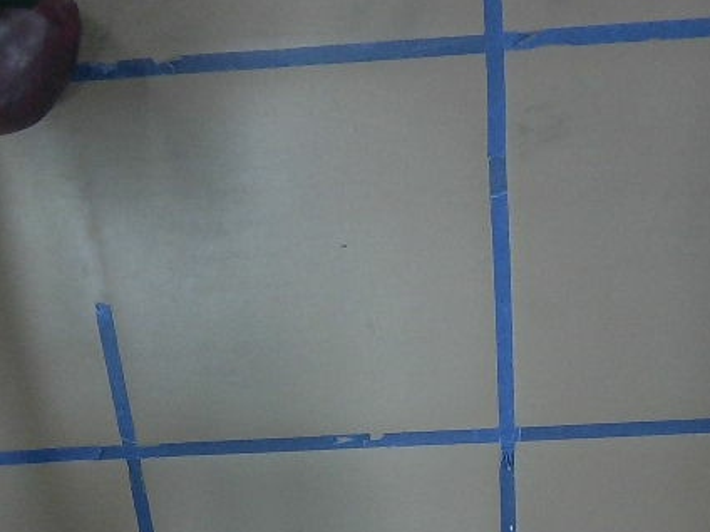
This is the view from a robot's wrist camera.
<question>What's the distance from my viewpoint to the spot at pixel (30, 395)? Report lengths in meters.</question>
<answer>0.519</answer>
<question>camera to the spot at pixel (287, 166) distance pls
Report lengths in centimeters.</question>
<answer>45.5</answer>
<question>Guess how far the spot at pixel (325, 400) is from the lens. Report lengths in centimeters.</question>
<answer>49.4</answer>
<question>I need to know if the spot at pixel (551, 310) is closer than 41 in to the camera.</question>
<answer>Yes.</answer>
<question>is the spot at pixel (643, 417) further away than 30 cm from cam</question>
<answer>Yes.</answer>
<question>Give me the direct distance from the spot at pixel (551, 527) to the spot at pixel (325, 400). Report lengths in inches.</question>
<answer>6.8</answer>
